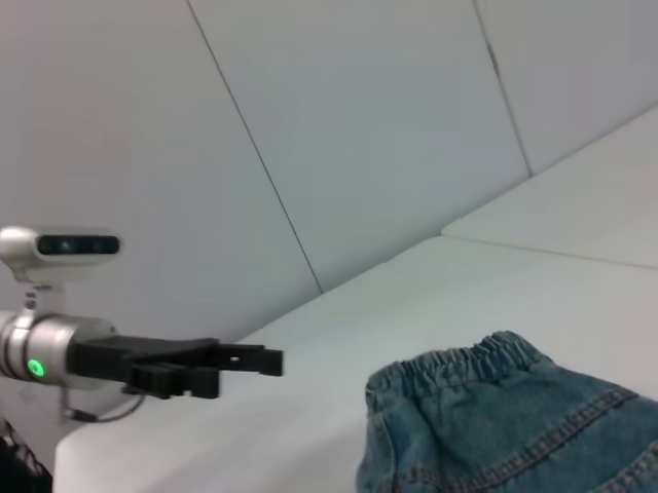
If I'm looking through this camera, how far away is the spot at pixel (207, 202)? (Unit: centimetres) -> about 81.8 centimetres
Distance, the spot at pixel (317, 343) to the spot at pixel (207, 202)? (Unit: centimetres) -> about 24.0 centimetres
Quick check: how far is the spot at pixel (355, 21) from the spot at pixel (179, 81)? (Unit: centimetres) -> about 25.3 centimetres
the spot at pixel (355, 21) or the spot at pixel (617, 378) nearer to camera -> the spot at pixel (617, 378)
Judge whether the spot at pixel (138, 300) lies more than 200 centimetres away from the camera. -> no
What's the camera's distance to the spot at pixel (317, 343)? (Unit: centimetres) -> about 74.0 centimetres
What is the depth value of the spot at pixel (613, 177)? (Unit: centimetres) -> about 85.5 centimetres
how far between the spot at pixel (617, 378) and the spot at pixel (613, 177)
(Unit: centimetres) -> about 48.0 centimetres
